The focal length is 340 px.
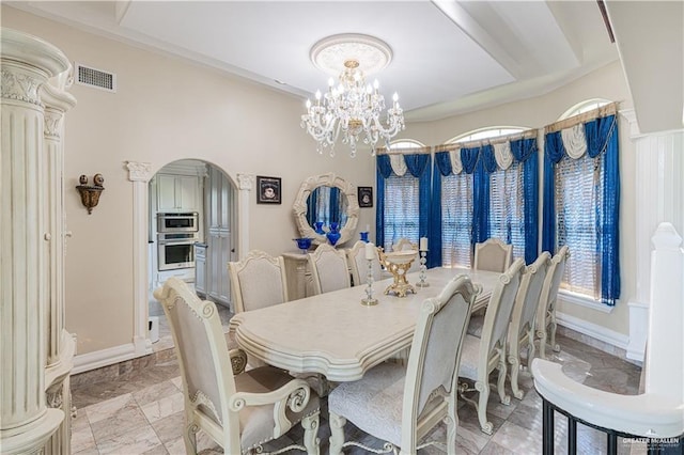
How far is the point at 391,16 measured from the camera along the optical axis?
247 centimetres

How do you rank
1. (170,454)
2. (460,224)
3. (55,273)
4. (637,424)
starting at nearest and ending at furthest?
(637,424) < (55,273) < (170,454) < (460,224)

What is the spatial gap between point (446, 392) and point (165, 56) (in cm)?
374

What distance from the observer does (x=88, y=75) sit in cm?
289

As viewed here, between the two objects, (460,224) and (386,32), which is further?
(460,224)

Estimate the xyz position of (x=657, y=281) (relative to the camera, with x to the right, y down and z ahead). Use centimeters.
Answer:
(115, 20, 125)

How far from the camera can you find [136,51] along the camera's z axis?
3.17 m

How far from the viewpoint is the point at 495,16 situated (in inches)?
108

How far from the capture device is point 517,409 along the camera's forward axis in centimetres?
240

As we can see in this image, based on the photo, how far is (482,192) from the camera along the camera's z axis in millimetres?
4820

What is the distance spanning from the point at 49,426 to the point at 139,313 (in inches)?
97.3

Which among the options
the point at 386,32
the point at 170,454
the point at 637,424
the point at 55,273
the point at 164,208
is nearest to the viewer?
the point at 637,424

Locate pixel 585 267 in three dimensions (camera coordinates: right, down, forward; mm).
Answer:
(2705, 446, 3811)

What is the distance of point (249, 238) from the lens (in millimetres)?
4125

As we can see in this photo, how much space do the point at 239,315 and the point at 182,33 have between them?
2285 mm

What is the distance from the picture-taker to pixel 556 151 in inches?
159

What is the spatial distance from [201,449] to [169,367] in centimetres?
134

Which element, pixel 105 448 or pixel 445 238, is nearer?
pixel 105 448

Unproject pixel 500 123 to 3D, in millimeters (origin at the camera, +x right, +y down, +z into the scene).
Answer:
(2224, -1460, 4801)

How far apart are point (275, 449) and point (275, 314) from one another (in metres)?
0.78

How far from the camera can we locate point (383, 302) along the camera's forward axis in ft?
8.07

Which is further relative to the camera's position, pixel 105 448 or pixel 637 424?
pixel 105 448

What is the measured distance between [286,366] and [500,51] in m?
3.21
